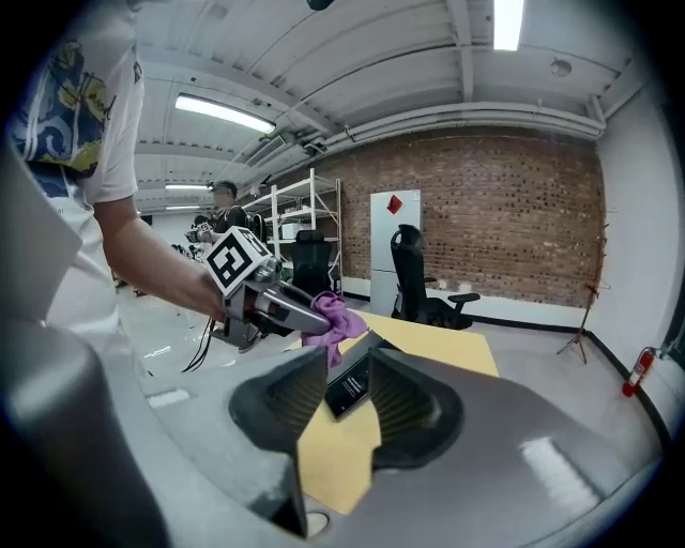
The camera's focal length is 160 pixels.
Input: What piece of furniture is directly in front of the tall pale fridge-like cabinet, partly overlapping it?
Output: A black office chair
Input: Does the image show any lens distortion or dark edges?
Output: Yes, it has a strong fisheye distortion with dark, rounded corners.
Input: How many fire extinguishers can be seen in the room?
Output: One
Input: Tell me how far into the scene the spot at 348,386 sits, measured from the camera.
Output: About 27.9 cm.
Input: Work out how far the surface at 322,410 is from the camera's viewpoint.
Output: About 26.7 cm from the camera.
